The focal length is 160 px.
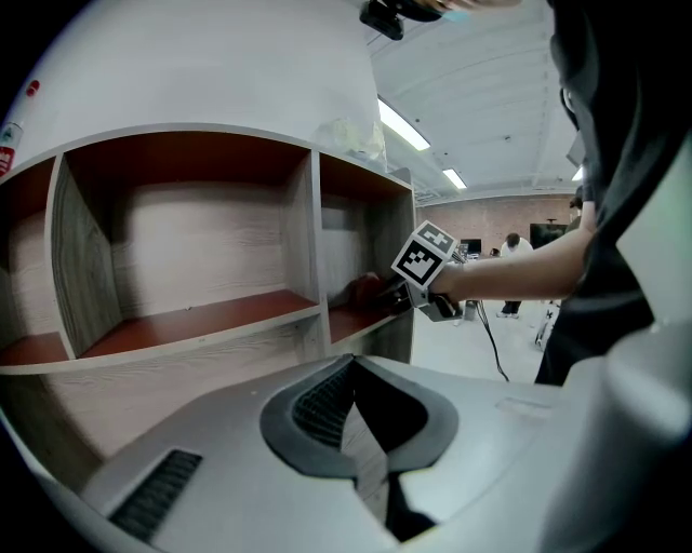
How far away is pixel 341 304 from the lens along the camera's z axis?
39.8cm

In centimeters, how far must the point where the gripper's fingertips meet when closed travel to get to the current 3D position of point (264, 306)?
16.0

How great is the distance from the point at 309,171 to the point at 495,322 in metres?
3.060

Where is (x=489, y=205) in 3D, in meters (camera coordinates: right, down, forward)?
(3.655, -1.818, 3.273)

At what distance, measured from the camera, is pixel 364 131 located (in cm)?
23.1

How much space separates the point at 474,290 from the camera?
8.99 inches

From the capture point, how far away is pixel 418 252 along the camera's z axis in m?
0.225

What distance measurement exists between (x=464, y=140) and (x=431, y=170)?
1.109 meters

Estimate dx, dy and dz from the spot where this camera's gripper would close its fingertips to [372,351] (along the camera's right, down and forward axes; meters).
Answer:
(0.069, 0.195, 0.388)

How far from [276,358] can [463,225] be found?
16.484 ft

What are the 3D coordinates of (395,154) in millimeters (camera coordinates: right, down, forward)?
(843, -2190, 2505)

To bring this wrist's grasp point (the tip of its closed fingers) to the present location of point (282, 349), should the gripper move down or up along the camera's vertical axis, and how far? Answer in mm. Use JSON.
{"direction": "down", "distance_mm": 100}

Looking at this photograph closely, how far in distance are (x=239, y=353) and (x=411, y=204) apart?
48.1 centimetres

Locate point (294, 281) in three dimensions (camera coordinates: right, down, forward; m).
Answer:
(-0.091, 0.010, 0.266)

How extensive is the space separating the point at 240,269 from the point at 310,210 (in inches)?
6.44

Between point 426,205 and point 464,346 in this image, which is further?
point 426,205

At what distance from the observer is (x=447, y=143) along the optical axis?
1996mm

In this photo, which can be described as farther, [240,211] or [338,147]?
[240,211]

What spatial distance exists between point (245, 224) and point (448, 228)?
5.016 metres

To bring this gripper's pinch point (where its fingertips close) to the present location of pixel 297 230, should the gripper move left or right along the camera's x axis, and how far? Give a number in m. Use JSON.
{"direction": "left", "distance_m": 0.084}

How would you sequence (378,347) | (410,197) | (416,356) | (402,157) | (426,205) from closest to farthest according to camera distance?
(410,197)
(378,347)
(416,356)
(402,157)
(426,205)

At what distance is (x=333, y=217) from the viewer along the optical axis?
1.203 ft

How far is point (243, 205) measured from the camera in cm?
24.3

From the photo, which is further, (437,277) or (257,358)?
(257,358)

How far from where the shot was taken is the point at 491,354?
1402mm

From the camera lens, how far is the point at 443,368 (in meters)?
1.413

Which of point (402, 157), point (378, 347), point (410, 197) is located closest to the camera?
point (410, 197)
